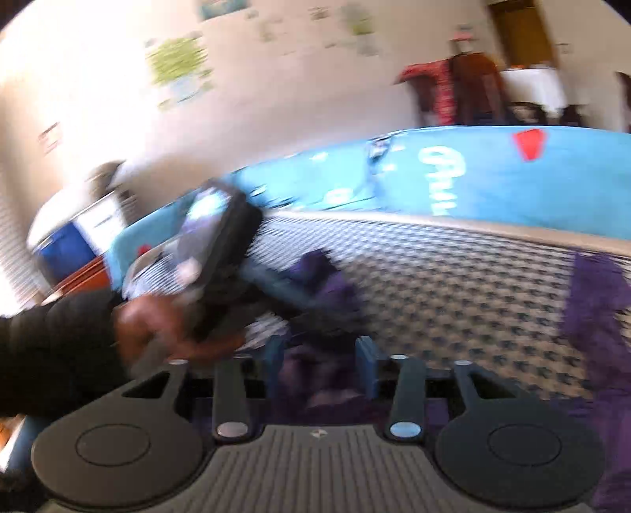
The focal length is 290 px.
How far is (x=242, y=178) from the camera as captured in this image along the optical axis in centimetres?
110.1

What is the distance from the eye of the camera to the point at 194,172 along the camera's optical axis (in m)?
1.45

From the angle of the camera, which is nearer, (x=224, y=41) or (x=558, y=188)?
(x=558, y=188)

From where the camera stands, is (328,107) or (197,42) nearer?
(197,42)

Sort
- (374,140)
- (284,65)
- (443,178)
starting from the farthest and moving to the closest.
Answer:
1. (284,65)
2. (374,140)
3. (443,178)

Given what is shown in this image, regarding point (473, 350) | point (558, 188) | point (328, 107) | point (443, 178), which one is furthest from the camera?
point (328, 107)

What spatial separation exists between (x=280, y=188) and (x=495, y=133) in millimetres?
673

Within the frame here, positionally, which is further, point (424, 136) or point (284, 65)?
point (284, 65)

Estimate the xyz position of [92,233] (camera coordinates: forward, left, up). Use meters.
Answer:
(0.968, 0.950, 0.173)

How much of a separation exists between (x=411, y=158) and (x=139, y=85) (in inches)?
60.32

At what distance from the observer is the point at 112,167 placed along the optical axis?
3.517 feet

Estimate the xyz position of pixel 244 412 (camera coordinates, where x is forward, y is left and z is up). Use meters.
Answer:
(0.063, 0.018, -0.033)

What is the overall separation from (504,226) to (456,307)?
209mm

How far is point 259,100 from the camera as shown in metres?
1.45

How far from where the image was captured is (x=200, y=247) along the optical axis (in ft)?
0.60

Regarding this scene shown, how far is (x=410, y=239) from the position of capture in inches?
19.47

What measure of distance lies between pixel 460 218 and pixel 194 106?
1491mm

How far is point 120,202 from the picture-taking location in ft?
3.38

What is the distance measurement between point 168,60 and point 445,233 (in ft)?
5.47

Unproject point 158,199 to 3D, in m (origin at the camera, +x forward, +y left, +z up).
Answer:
(1.408, 0.870, 0.412)

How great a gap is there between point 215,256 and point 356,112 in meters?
1.85

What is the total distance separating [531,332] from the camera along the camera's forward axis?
24.4cm

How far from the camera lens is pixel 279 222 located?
0.84 meters
